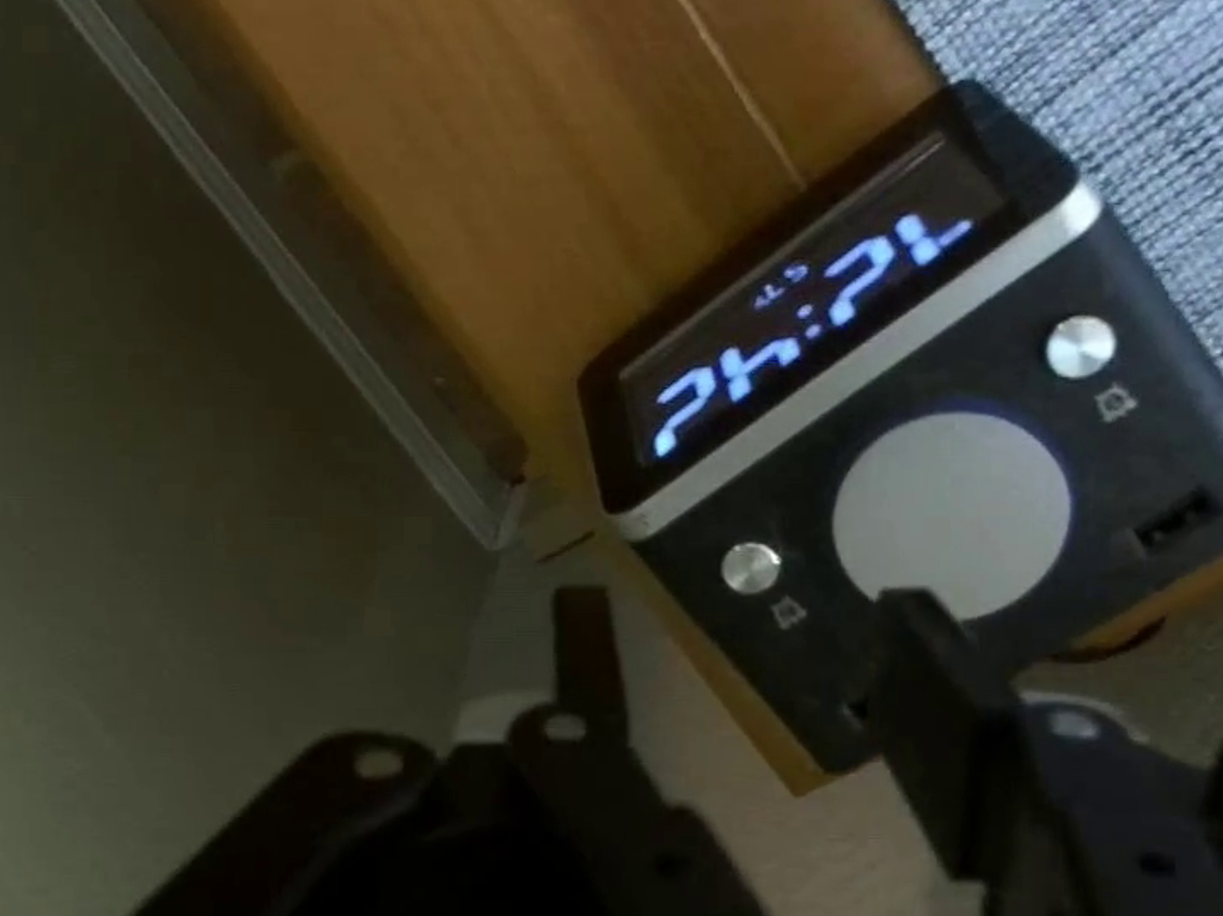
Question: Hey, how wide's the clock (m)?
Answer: 0.097

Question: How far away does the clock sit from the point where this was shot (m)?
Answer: 0.210

